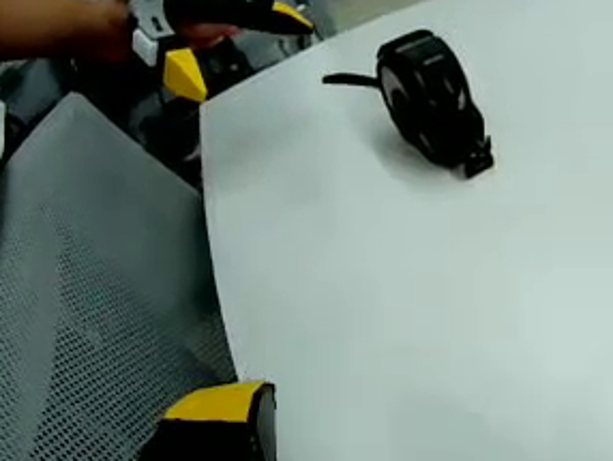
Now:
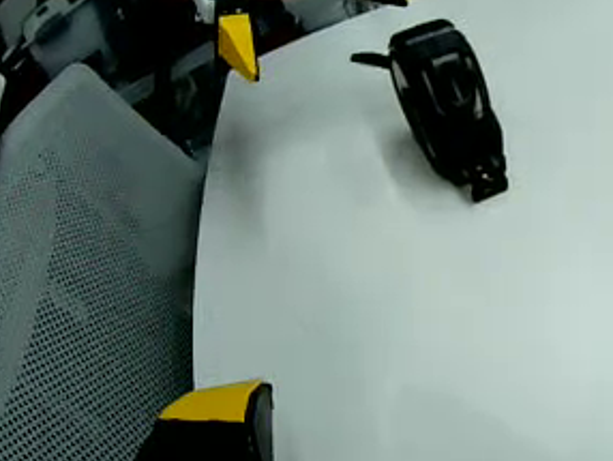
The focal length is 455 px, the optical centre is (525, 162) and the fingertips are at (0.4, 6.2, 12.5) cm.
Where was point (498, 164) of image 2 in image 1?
[483, 145]
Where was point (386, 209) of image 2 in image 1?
[390, 194]
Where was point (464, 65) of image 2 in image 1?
[449, 64]
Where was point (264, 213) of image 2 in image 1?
[271, 217]
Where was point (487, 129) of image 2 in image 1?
[469, 118]
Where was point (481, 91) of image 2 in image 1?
[463, 86]
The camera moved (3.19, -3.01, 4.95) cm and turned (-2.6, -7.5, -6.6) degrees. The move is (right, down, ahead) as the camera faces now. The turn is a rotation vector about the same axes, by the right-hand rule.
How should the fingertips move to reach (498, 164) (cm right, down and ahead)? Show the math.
Same point in image 1: (483, 145)
Lens distortion: small
Without the rotation = (483, 145) rotated by (2.6, 7.5, 6.6) degrees = (546, 123)
Shift in x = 546 − 498 = 48 px
Pixels from centre = 546 − 525 = 21 px
Depth = (focal length × move right − pixels from centre × move ahead) ÷ shift = (455 × 3.19 − 21 × 4.95) ÷ 48 = (1451.45 − 103.95) ÷ 48 = 1347.5 ÷ 48 = 28.1 cm
Right of the camera = (x − centre x) × depth ÷ focal length = (498 − 525) × 28.1 ÷ 455 = -1.7 cm
Down from the camera = (y − centre y) × depth ÷ focal length = (164 − 162) × 28.1 ÷ 455 = 0.1 cm
From the fingertips = (right, down, depth) − fingertips = (-1.7, 0.1, 28.1) − (0.4, 6.2, 12.5) = (-2.1, -6.1, 15.6) cm
Between the fingers? no
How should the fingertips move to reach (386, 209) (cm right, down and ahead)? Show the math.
Same point in image 1: (390, 194)
Lens distortion: small
Without the rotation = (390, 194) rotated by (2.6, 7.5, 6.6) degrees = (451, 161)
Shift in x = 451 − 386 = 65 px
Pixels from centre = 451 − 525 = -74 px
Depth = (focal length × move right − pixels from centre × move ahead) ÷ shift = (455 × 3.19 − (-74) × 4.95) ÷ 65 = (1451.45 − (-366.3)) ÷ 65 = 1817.75 ÷ 65 = 28.0 cm
Right of the camera ≈ -8.9 cm
Down from the camera ≈ 3.0 cm
From the fingertips = (right, down, depth) − fingertips = (-8.9, 3.0, 28.0) − (0.4, 6.2, 12.5) = (-9.3, -3.2, 15.5) cm
Between the fingers? no
